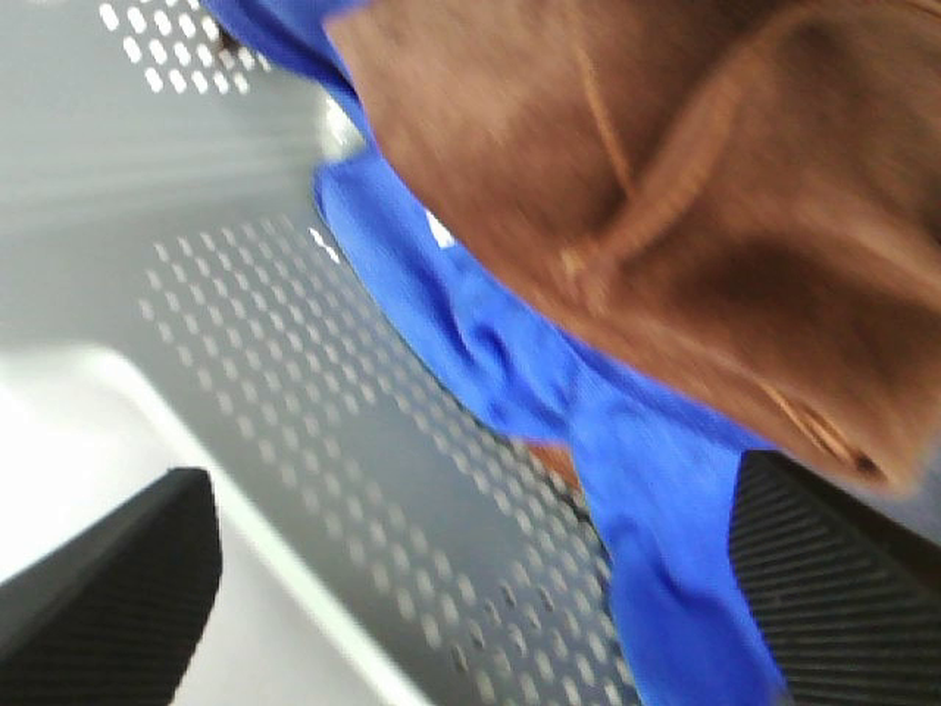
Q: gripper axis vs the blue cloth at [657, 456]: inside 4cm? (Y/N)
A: N
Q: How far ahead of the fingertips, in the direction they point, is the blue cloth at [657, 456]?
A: about 10.0cm
